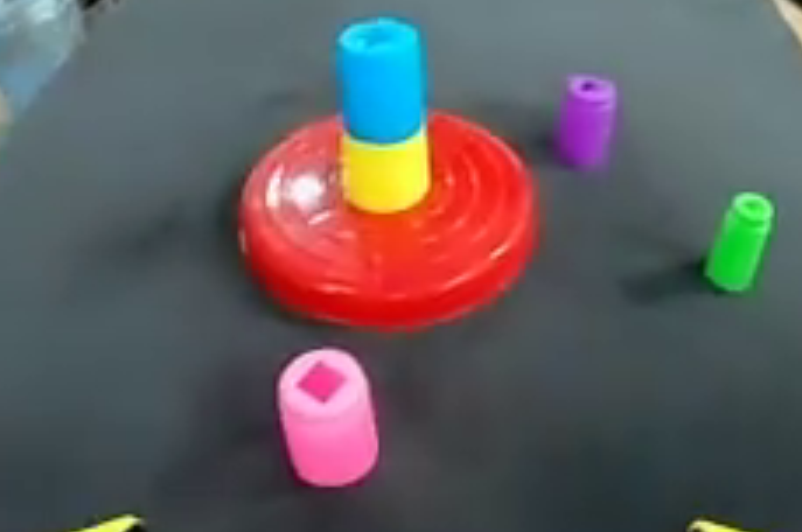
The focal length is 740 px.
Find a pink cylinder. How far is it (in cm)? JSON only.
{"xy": [327, 418], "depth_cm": 28.9}
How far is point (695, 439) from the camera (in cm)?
32.9
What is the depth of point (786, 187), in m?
0.464
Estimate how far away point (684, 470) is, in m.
0.318
